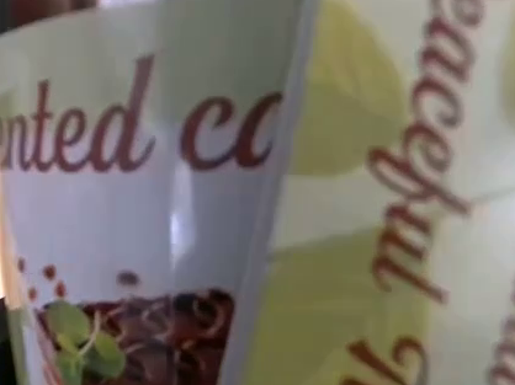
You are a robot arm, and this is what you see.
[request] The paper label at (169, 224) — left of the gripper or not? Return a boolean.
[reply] true
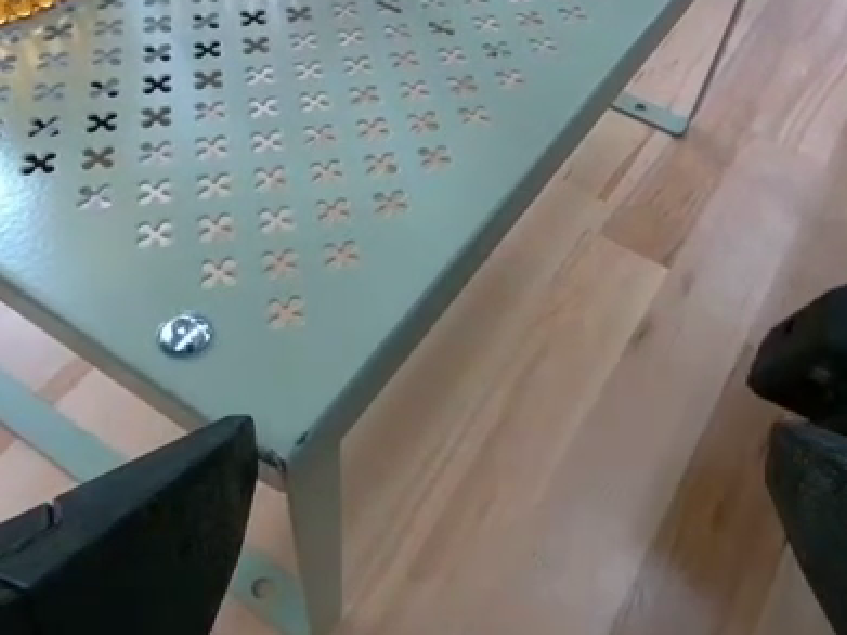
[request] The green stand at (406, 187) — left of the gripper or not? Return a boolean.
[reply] true
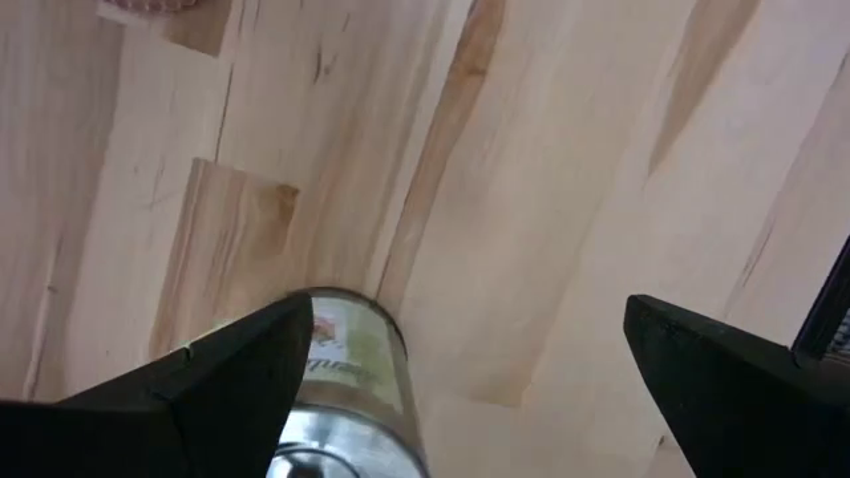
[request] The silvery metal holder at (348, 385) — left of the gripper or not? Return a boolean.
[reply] true
